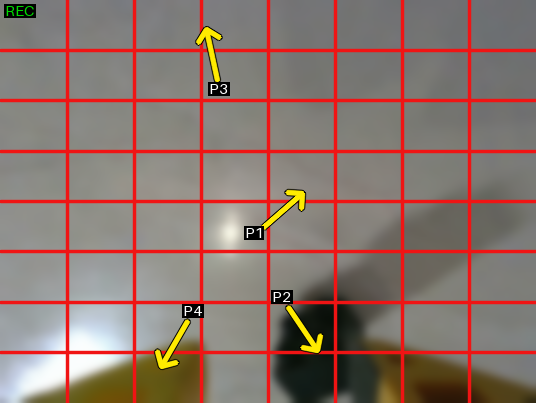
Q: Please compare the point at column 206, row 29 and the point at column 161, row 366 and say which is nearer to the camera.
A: point at column 161, row 366
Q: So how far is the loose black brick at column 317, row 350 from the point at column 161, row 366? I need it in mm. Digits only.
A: 88
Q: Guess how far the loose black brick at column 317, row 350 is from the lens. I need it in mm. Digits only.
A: 152
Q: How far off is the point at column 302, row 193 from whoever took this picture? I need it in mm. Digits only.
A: 154
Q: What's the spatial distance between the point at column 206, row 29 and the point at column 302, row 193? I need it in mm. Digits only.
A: 66
